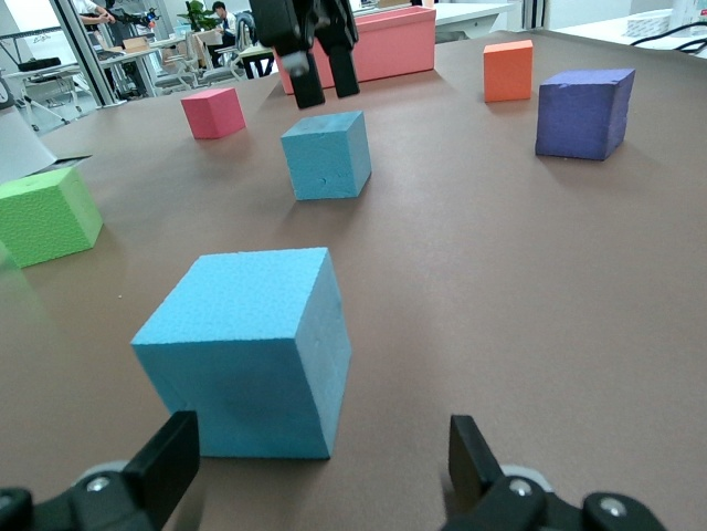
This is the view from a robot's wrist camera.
Which edge of the photo, left or right, is the pink cube seen at (214, 115) farther from?
Answer:
Right.
Which wording, closer to or farther from, turns 'the blue block seen at (246, 347) is ___ the lens than the pink cube seen at (214, 115)' into a correct statement?
Answer:
Closer to.
To focus on the blue block seen at (246, 347) instead of the pink cube seen at (214, 115), should a photographer set the lens nearer or farther?
Answer:
Nearer.
